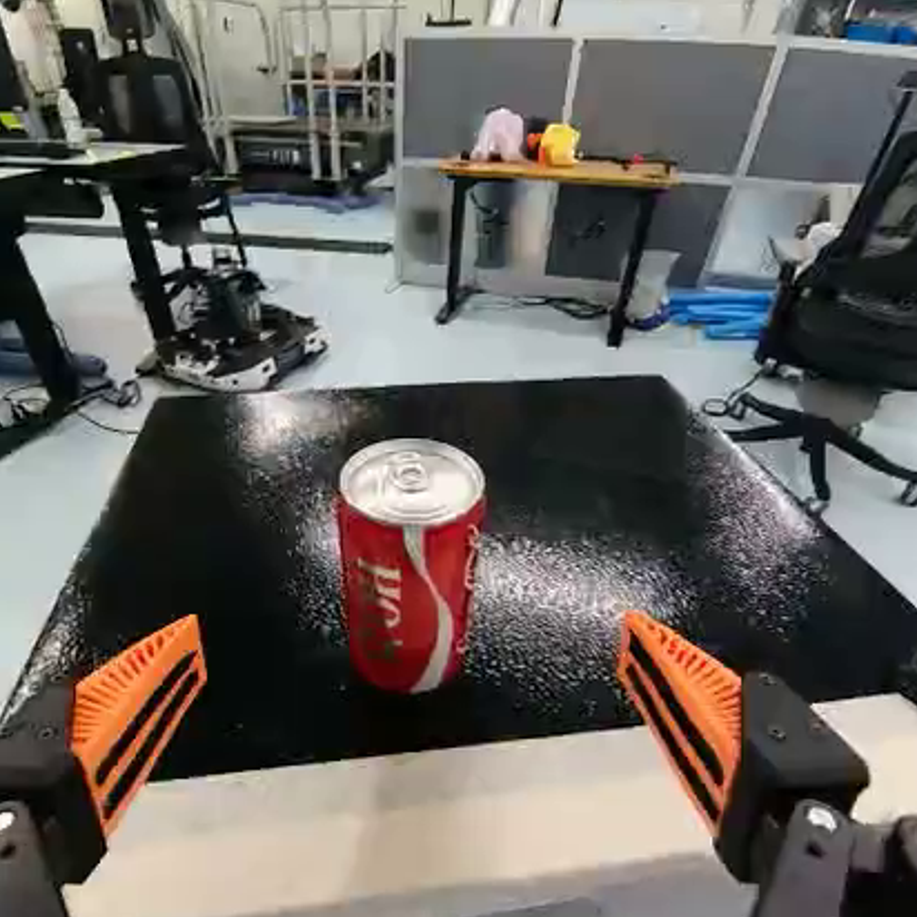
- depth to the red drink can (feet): 0.6
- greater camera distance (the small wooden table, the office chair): small wooden table
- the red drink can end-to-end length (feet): 0.4
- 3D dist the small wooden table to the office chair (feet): 4.4
